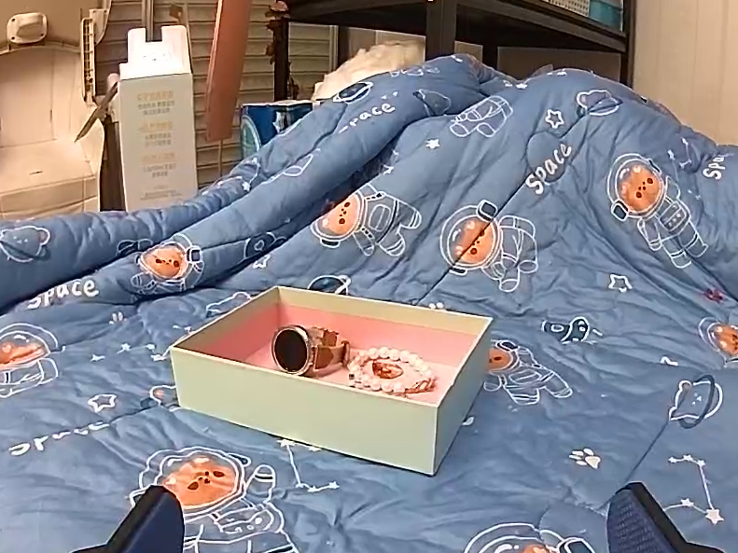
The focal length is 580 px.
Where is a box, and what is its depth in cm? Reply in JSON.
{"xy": [225, 372], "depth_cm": 37.1}
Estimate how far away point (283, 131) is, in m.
0.720
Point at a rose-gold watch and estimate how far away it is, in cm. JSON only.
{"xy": [302, 347], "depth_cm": 44.3}
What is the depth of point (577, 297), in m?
0.573
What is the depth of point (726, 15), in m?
1.099
